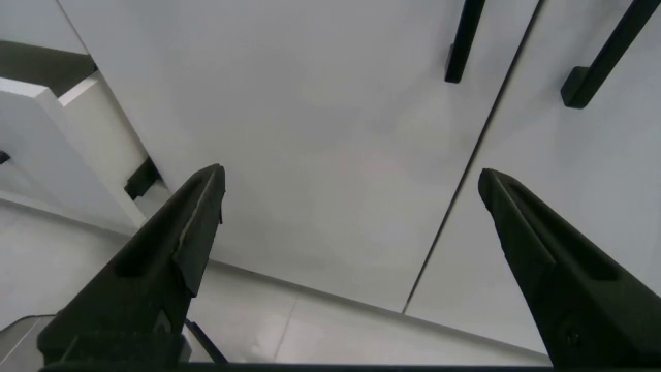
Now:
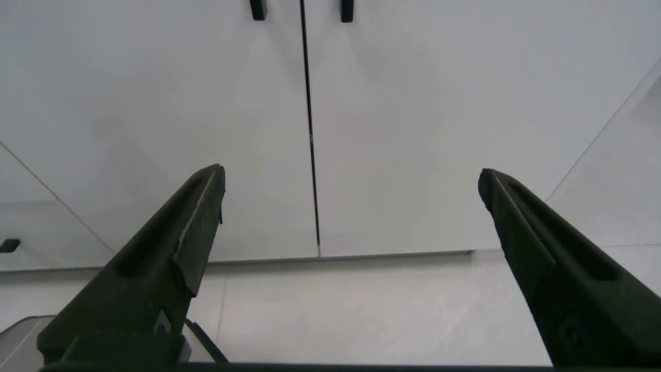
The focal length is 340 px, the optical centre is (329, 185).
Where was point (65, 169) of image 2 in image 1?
[184, 173]
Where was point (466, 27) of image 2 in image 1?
out of view
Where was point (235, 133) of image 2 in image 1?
[363, 189]
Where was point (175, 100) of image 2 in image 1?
[312, 143]
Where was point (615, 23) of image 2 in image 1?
out of view
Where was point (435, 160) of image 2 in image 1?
hidden
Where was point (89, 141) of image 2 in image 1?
[214, 156]
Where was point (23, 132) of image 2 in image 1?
[160, 135]
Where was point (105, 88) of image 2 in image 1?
[248, 116]
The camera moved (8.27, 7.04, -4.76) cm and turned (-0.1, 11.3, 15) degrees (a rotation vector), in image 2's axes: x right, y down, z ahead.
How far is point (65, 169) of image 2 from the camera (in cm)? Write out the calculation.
Match in image 1: (184, 173)
Lens distortion: small
With the camera's turn undone = (184, 173) rotated by (0.1, -11.3, -15) degrees = (99, 223)
Disparity in y = 223 − 169 = 54 px
Pixels from centre = 223 − 185 = 38 px
Depth = (focal length × move down − pixels from centre × move ahead) ÷ disparity = (340 × 7.04 − 38 × (-4.76)) ÷ 54 = (2393.6 − (-180.88)) ÷ 54 = 2574.48 ÷ 54 = 47.7 cm
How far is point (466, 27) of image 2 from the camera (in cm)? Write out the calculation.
Match in image 1: out of view, so can't triangulate
Depth by eye ≈ 32.2 cm
